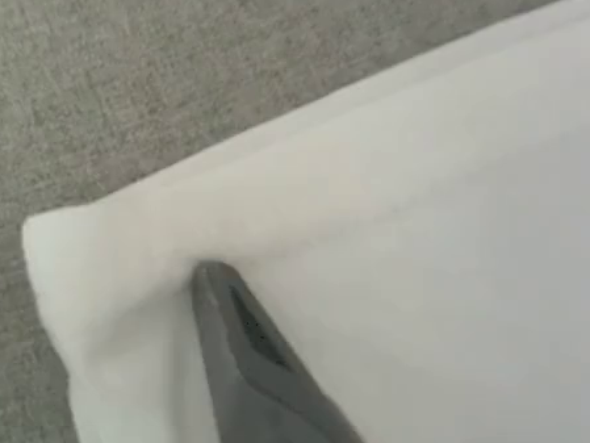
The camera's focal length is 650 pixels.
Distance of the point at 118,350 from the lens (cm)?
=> Maybe 10 centimeters.
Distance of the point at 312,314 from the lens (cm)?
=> Maybe 11 centimeters.
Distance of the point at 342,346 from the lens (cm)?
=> Maybe 11 centimeters.
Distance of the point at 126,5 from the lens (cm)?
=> Maybe 11 centimeters.
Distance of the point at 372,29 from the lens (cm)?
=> Maybe 12 centimeters.
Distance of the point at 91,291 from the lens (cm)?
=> Maybe 10 centimeters.
